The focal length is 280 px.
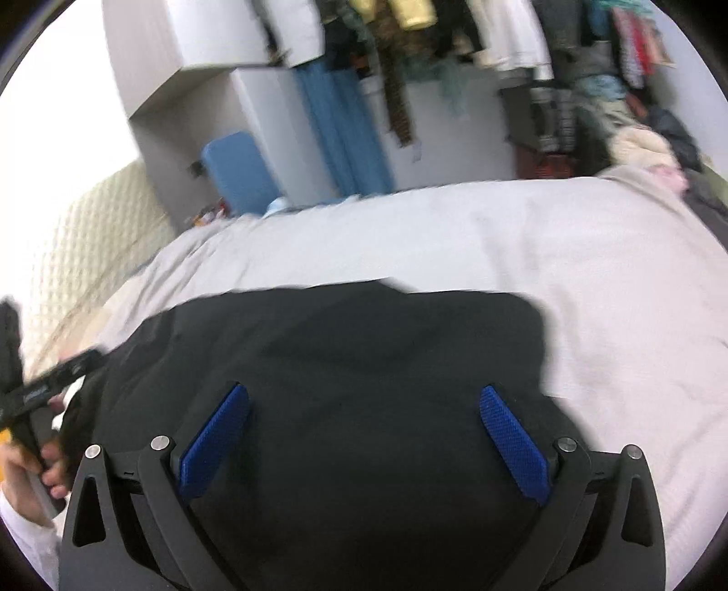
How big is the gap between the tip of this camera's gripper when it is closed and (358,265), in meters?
0.383

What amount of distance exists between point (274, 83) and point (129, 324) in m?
1.549

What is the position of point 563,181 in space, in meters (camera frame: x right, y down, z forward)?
(0.544, -0.332, 0.548)

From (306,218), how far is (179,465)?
78.4cm

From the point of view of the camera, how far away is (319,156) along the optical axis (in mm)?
1824

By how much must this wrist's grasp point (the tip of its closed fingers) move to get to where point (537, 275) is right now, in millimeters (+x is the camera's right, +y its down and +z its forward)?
(251, -80, 212)

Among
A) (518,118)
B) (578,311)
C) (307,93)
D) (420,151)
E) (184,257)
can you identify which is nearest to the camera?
(578,311)

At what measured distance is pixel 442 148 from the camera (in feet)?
6.037

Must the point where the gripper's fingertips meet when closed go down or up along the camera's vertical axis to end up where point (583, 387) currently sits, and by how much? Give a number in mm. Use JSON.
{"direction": "down", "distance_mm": 47}

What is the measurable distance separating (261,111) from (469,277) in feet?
4.724

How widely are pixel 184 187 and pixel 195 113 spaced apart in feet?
1.456

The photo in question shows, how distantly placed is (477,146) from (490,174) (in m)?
0.264

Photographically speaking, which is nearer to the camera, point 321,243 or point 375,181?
point 321,243

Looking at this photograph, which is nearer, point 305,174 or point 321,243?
point 321,243

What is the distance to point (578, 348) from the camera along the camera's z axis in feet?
0.791

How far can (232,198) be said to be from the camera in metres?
1.016

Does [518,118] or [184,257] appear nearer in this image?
[184,257]

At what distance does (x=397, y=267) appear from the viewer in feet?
1.497

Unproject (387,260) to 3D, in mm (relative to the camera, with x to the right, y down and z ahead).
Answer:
(46, -77, 478)

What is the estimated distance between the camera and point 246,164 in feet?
3.541

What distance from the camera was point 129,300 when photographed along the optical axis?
0.607 m

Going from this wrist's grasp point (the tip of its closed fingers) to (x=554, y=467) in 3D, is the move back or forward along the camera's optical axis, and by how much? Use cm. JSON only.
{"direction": "back", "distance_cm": 7.7}

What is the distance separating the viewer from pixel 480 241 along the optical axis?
17.30 inches

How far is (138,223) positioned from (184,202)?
35.8cm

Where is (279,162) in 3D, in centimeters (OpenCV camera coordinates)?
(-45.2, -78.9, 134.8)

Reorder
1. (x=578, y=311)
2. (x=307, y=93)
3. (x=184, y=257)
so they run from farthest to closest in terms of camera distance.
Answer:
(x=307, y=93)
(x=184, y=257)
(x=578, y=311)

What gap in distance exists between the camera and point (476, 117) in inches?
62.96
